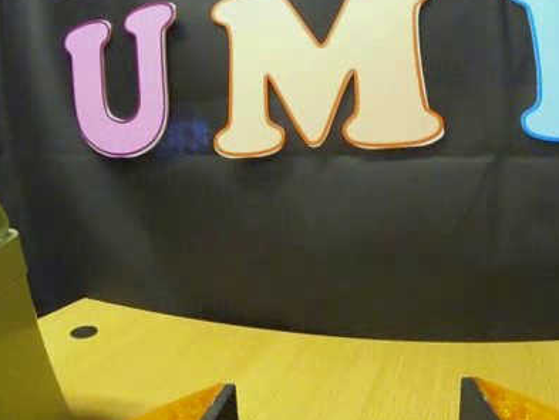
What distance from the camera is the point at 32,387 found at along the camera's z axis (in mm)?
393

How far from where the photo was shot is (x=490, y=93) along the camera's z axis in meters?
0.584

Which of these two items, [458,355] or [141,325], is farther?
[141,325]

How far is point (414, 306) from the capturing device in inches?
27.10

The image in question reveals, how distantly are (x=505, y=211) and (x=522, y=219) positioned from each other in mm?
29

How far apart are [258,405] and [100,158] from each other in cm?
58.6

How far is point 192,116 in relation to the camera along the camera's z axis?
2.510 feet

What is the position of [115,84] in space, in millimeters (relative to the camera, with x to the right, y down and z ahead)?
(-310, -264, 813)

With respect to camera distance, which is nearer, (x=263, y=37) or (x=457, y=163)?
(x=457, y=163)

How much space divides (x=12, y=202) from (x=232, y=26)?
673 mm

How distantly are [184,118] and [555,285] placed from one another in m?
0.667

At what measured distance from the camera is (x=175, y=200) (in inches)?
31.66

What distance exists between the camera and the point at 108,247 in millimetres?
877

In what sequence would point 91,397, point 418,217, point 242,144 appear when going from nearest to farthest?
point 91,397 → point 418,217 → point 242,144

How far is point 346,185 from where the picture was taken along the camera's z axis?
2.248 feet

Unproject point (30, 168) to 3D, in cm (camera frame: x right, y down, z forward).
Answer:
(-54.7, -10.3, 91.8)

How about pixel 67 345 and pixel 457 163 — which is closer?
pixel 457 163

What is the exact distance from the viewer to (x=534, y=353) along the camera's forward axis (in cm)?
58.9

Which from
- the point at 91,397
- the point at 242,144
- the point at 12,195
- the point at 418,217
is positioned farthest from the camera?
the point at 12,195

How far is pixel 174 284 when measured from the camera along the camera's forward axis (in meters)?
0.849

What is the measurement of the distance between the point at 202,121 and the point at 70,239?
41.5 cm

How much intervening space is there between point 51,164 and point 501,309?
894mm

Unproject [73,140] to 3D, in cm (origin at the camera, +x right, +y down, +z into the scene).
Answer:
(-41.3, -15.7, 86.0)
